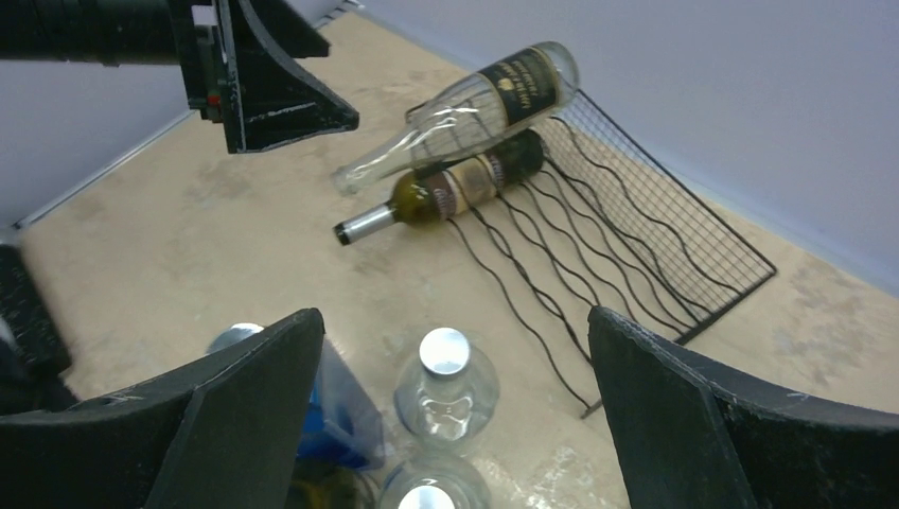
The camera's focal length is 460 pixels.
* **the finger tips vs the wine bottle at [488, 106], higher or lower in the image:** lower
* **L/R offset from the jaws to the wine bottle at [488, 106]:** 35 mm to the right
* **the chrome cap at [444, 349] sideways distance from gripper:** 7 mm to the left
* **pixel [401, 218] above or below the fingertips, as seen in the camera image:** above
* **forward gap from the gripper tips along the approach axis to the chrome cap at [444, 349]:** 81 mm
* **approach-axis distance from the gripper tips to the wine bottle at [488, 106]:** 378 mm
